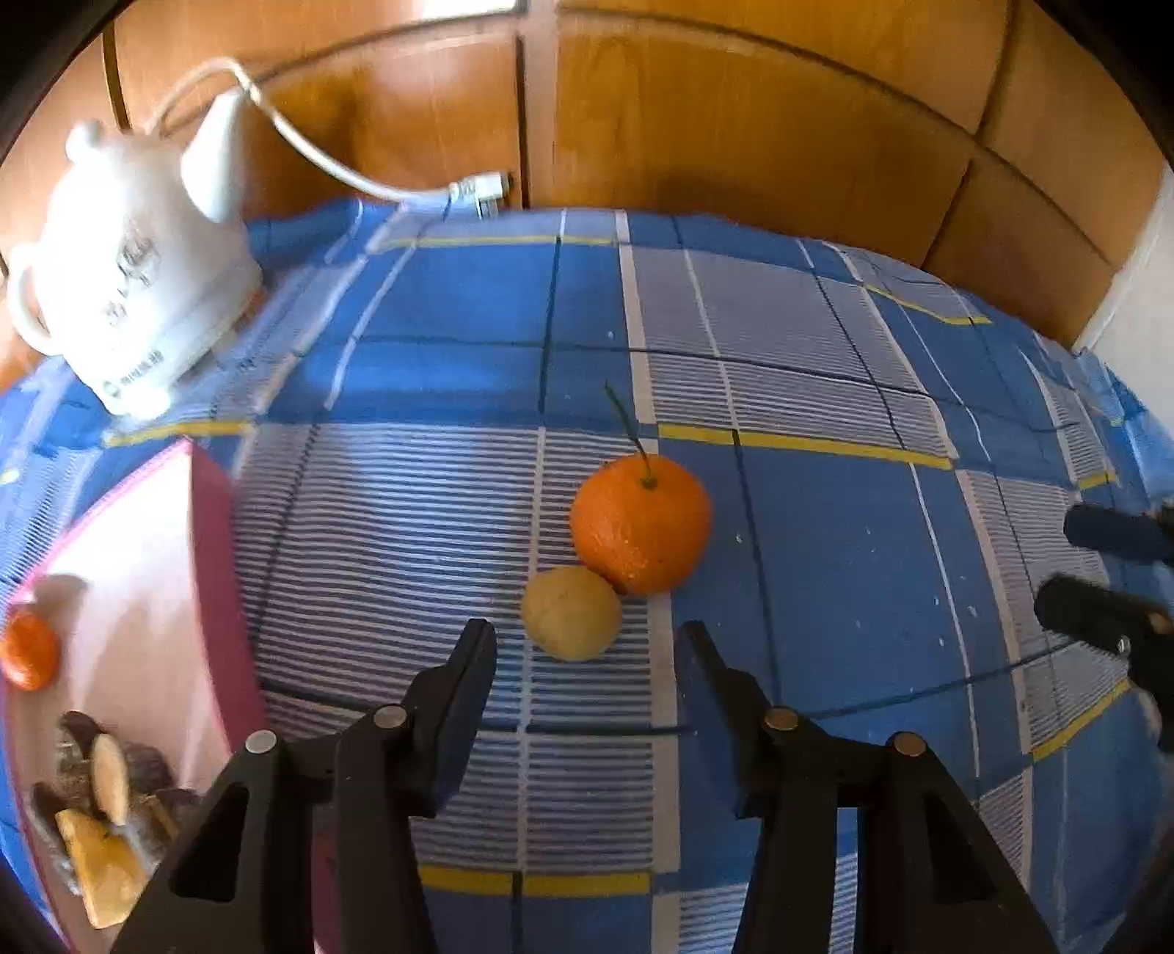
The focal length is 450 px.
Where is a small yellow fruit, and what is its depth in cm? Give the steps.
Pixel: (571, 611)
Opposite edges: (520, 613), (622, 613)
Size in pixels = 622 - 520 = 102 px
Actual size ≈ 2.7 cm
Distance from the camera = focal length × actual size / size in pixels = 450 × 2.7 / 102 = 11.9 cm
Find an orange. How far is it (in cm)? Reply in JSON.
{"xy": [640, 530], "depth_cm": 11.8}
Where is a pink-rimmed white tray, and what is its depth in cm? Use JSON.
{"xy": [213, 558], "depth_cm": 11.4}
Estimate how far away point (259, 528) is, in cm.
13.9
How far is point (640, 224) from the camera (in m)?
0.261
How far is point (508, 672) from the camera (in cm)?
12.3
